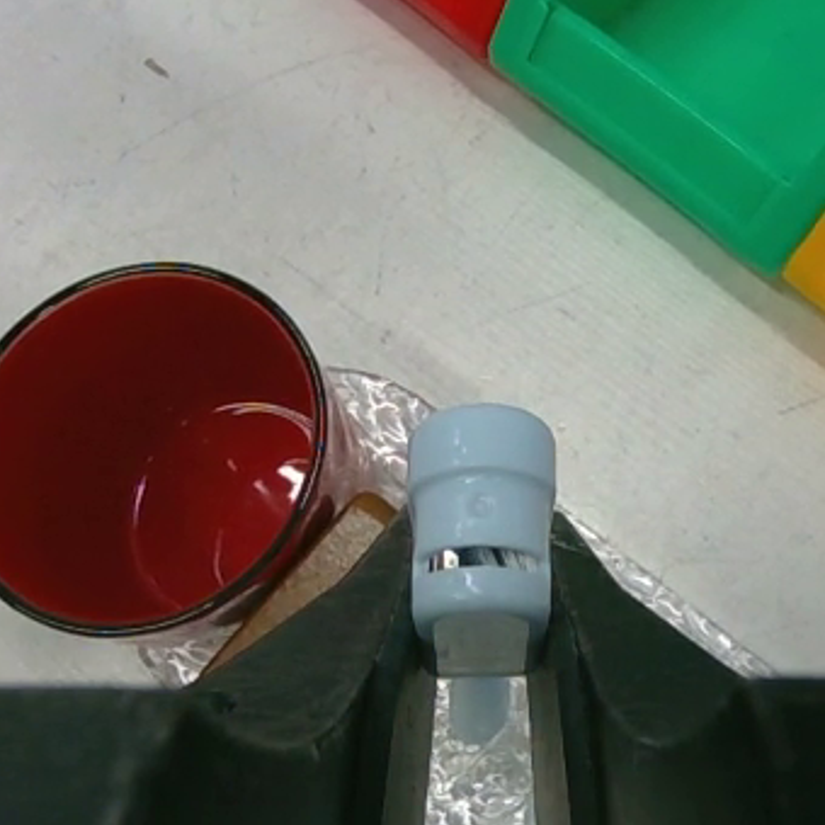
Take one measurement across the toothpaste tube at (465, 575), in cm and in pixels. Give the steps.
True size ≈ 1.3 cm
Opposite edges: (413, 575), (547, 575)
Size in the image = 547 - 413 = 134 px
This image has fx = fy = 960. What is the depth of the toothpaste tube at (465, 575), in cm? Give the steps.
Depth = focal length · true size / size in the image = 960 · 1.3 / 134 = 9.3 cm
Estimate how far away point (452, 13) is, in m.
0.318
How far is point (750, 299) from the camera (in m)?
0.308
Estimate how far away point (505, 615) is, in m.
0.090
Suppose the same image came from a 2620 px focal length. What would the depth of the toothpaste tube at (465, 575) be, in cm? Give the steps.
Depth = focal length · true size / size in the image = 2620 · 1.3 / 134 = 25.4 cm
